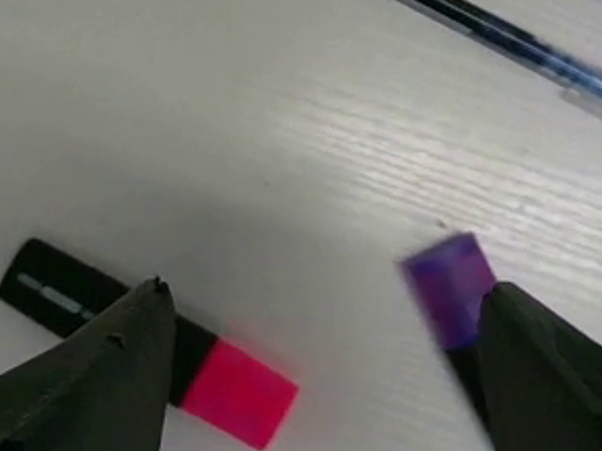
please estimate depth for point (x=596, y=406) Roughly 0.088 m from the viewpoint.
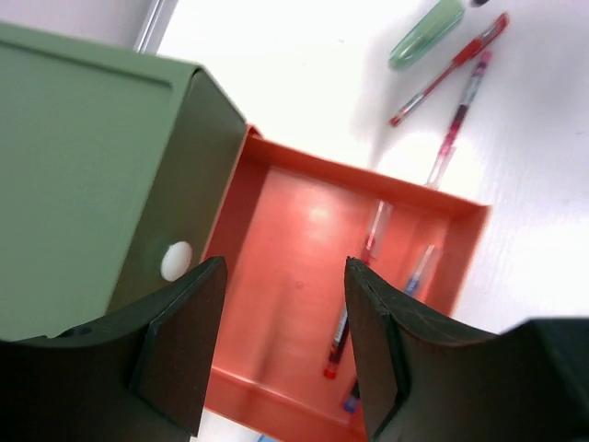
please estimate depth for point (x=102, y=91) Roughly 0.174 m from the viewpoint.
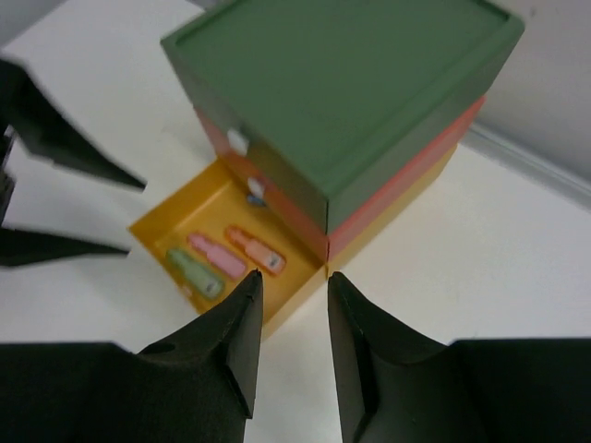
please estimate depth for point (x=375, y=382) Roughly 0.065 m from the viewpoint.
